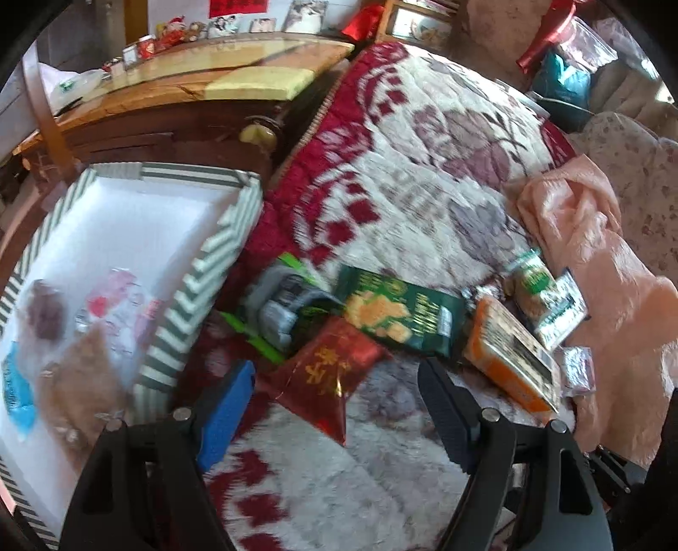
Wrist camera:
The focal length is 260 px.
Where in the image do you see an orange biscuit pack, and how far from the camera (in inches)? (513, 360), 5.5 inches
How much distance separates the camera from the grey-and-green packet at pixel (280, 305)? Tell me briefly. 5.2 inches.
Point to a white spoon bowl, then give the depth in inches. I don't see a white spoon bowl.
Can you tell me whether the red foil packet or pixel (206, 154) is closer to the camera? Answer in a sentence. The red foil packet is closer to the camera.
